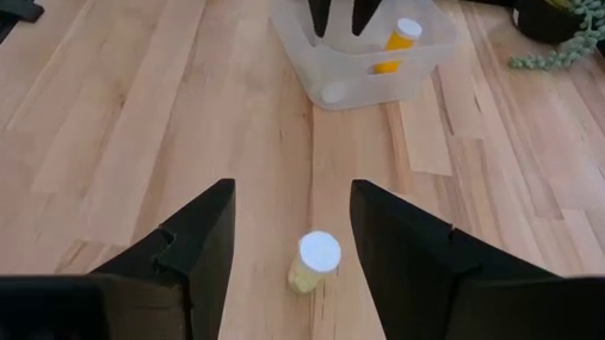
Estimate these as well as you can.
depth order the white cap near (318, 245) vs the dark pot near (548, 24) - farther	The dark pot
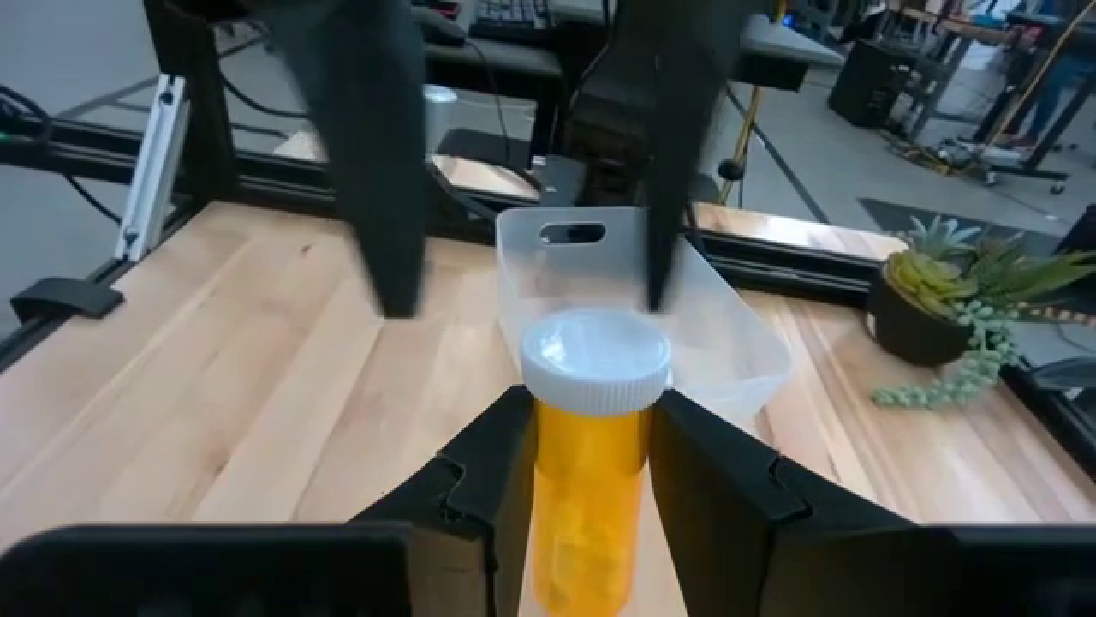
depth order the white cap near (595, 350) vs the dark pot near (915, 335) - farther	The dark pot
